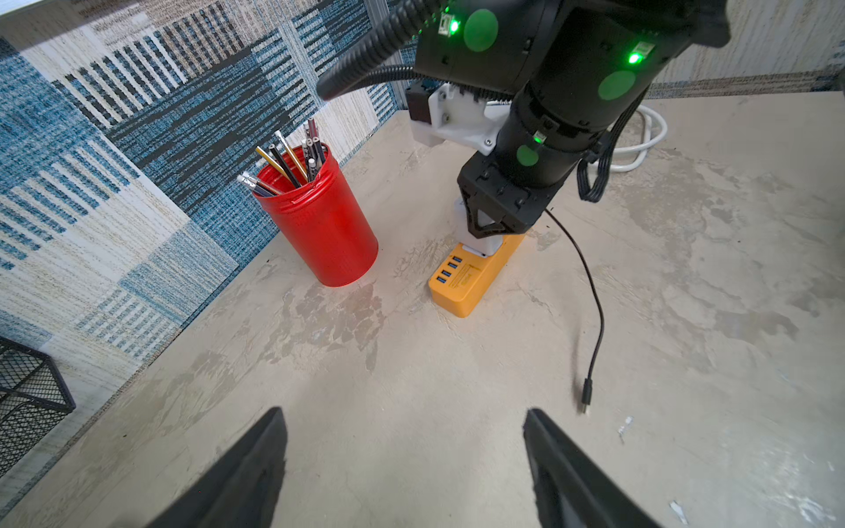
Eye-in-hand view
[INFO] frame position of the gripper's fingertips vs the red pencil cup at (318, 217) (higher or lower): lower
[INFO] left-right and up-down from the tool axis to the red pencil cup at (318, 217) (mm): left by 106; down by 30
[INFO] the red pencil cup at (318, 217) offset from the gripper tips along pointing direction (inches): 10.5
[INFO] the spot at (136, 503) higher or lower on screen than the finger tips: lower
